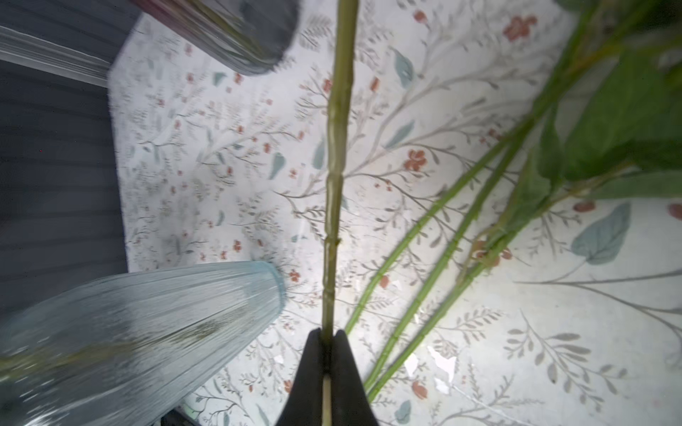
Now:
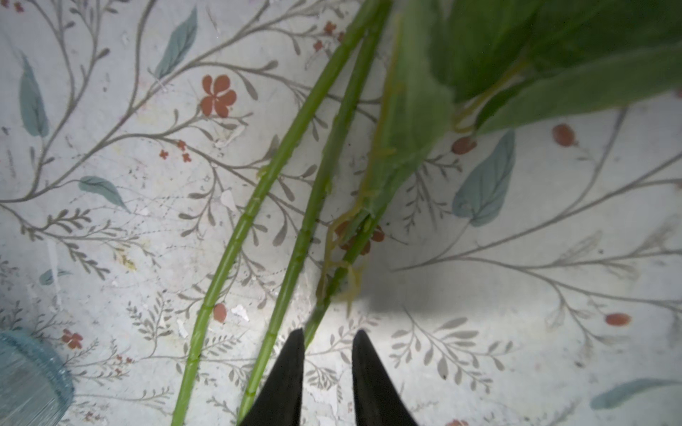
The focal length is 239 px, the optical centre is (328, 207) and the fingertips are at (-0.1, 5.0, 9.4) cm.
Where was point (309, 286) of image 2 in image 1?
[448, 278]
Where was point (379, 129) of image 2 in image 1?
[516, 188]
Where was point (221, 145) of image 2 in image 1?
[411, 185]
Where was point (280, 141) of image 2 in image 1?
[449, 187]
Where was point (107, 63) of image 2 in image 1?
[361, 140]
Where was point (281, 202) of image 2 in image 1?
[441, 222]
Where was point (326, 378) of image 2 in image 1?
[448, 349]
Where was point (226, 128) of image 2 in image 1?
[416, 176]
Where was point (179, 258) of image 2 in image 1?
[368, 242]
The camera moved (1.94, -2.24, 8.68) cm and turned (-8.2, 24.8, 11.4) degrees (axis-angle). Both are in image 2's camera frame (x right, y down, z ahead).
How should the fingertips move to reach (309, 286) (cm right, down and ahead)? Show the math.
Same point in image 1: (448, 278)
Lens distortion: small
With the camera's turn undone = (448, 278) rotated by (8.2, -24.8, -11.4) degrees = (341, 224)
Disparity in y = 224 - 286 = -62 px
Pixels from centre = 224 - 207 = 17 px
Depth = (focal length * move down - pixels from centre * move ahead) / disparity = (239 * (-2.24) - 17 * 8.68) / (-62) = (-535.36 - 147.56) / (-62) = -682.92 / (-62) = 11.0 cm
Right of the camera ~ -0.9 cm
Down from the camera ~ 3.4 cm
Offset = (right, down, depth) - fingertips = (-0.9, 3.4, 11.0) - (-0.1, 5.0, 9.4) = (-0.8, -1.6, 1.6) cm
Between the fingers? no
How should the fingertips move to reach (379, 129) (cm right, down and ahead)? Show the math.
Same point in image 1: (516, 188)
Lens distortion: small
With the camera's turn undone = (516, 188) rotated by (8.2, -24.8, -11.4) degrees = (379, 138)
Disparity in y = 138 - 129 = 9 px, too small to triangulate
Depth ~ 8.7 cm
Right of the camera ~ 1.9 cm
Down from the camera ~ -2.7 cm
Offset = (right, down, depth) - fingertips = (1.9, -2.7, 8.7) - (-0.1, 5.0, 9.4) = (2.0, -7.7, -0.7) cm
Between the fingers? no
